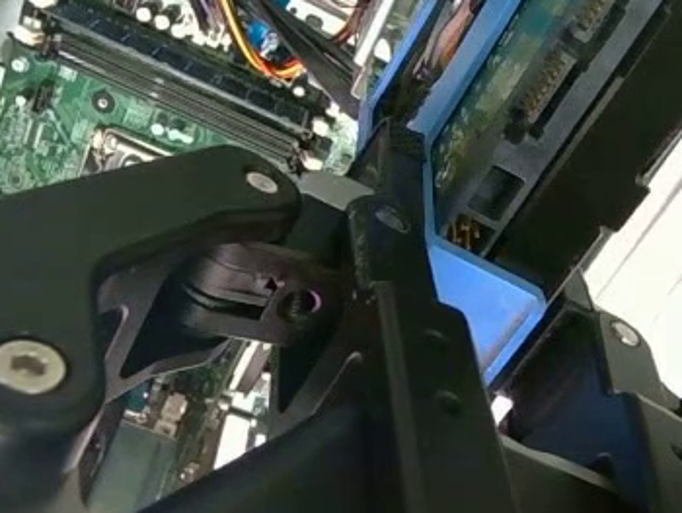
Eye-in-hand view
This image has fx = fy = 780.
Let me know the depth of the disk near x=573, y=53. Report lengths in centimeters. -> approx. 11.6 centimeters
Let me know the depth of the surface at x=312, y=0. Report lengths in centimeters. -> approx. 34.4 centimeters
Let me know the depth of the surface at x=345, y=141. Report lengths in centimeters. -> approx. 41.8 centimeters
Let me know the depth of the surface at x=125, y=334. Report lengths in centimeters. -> approx. 10.1 centimeters
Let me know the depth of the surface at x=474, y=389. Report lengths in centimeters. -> approx. 8.8 centimeters
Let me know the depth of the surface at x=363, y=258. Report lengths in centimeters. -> approx. 10.8 centimeters
